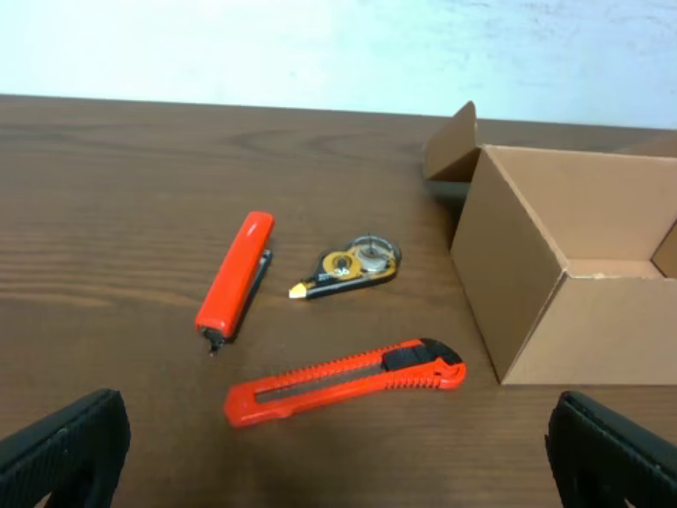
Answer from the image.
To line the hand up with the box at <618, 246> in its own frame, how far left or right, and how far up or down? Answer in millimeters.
245 millimeters right, 94 millimeters down

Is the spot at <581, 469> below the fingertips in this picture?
yes

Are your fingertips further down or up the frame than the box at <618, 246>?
down

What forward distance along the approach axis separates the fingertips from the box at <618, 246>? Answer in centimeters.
28.6 centimeters

